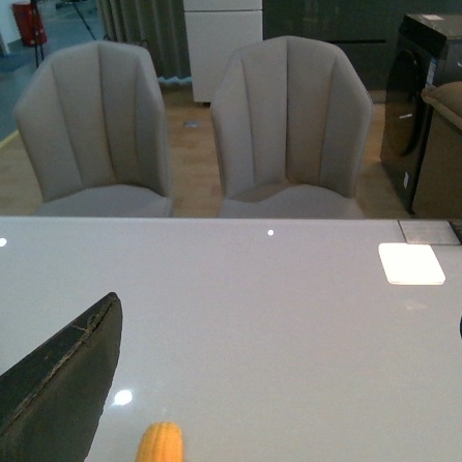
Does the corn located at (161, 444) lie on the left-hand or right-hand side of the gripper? left
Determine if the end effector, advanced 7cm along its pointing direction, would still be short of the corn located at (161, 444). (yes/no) Yes.
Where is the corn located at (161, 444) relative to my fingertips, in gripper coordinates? Left: 9.5cm / down: 29.2cm / forward: 14.1cm.
